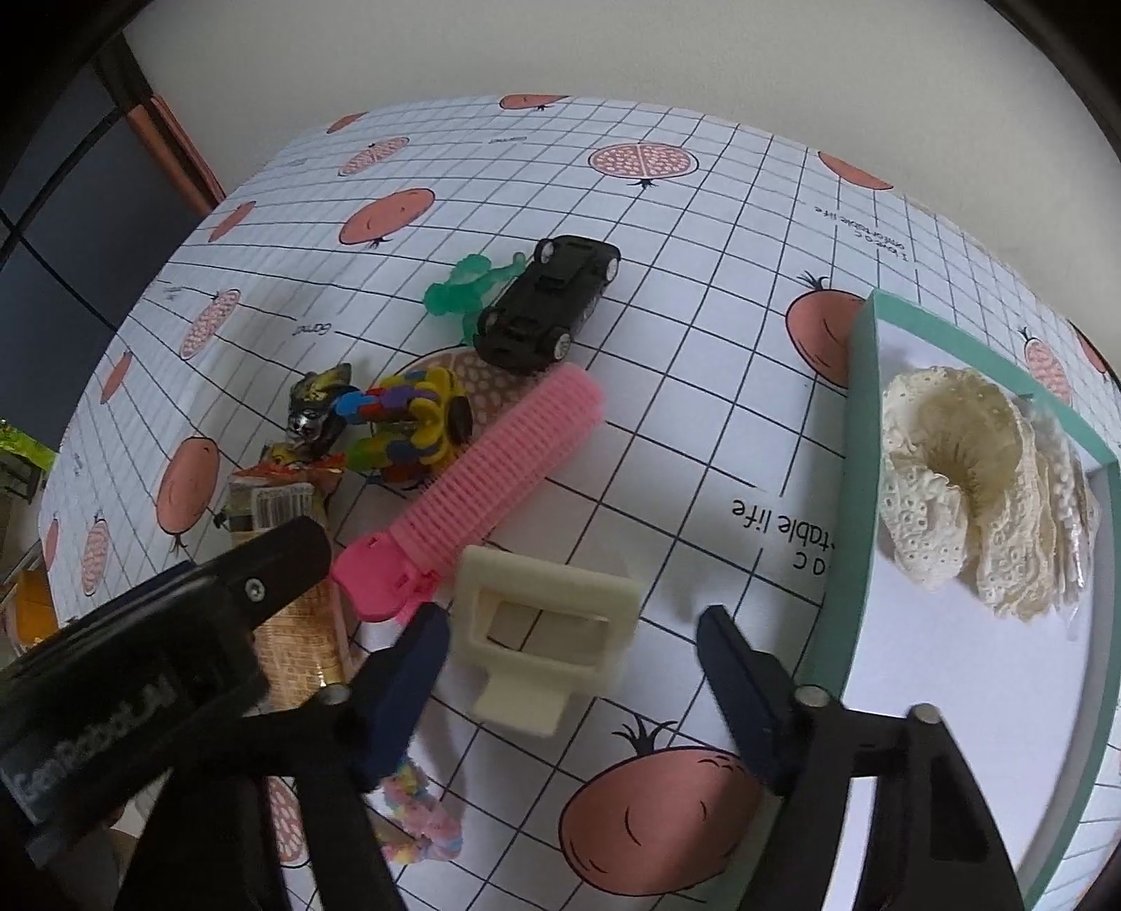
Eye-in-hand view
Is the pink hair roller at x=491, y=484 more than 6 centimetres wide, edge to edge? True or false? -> False.
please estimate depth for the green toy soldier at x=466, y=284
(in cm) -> Approx. 18.6 centimetres.
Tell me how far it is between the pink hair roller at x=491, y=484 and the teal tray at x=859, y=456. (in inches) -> Approx. 5.2 inches.
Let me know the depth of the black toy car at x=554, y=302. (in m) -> Approx. 0.161 metres.
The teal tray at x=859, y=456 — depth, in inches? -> Approx. 5.1 inches.
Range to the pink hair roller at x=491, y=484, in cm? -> Approx. 14.1 centimetres.
